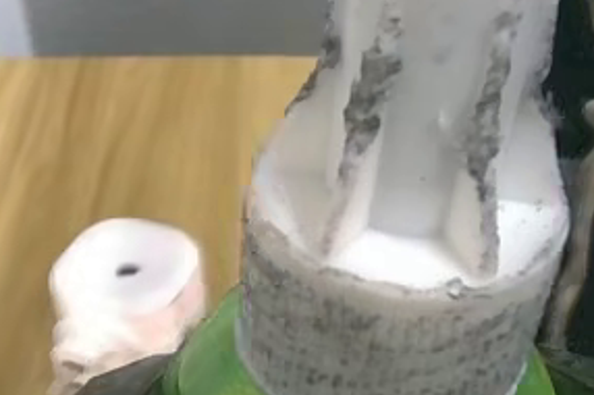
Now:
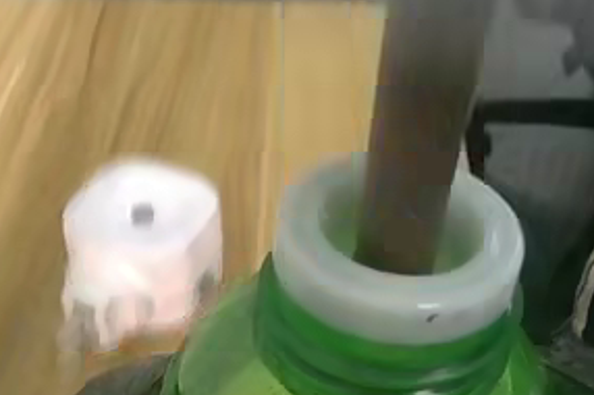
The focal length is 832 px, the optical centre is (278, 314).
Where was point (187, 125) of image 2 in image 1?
[164, 181]
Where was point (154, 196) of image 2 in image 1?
[138, 253]
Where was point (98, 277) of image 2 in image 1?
[86, 333]
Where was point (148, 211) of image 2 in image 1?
[132, 268]
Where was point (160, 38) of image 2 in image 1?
[134, 98]
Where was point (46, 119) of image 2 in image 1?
[27, 182]
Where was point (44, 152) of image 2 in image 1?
[27, 214]
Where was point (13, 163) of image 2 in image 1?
out of view
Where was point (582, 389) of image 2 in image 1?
on the gripper
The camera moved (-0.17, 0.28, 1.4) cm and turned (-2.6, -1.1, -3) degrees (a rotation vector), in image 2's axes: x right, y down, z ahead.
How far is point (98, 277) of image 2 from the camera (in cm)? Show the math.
Match in image 1: (86, 333)
Lens distortion: small
Corrected for the turn = (86, 333) rotated by (2.6, 1.1, 3) degrees = (103, 286)
Disparity in y = 286 - 277 = 9 px, too small to triangulate
Depth ≈ 30.8 cm
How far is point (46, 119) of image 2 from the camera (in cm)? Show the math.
Match in image 1: (27, 182)
Lens distortion: small
Corrected for the turn = (27, 182) rotated by (2.6, 1.1, 3) degrees = (50, 131)
Disparity in y = 131 - 119 = 12 px
Pixels from centre = 131 - 314 = -183 px
Depth = (focal length * move down - pixels from centre * move ahead) / disparity = (832 * 0.28 - (-183) * 1.4) / 12 = (232.96 - (-256.2)) / 12 = 489.16 / 12 = 40.8 cm
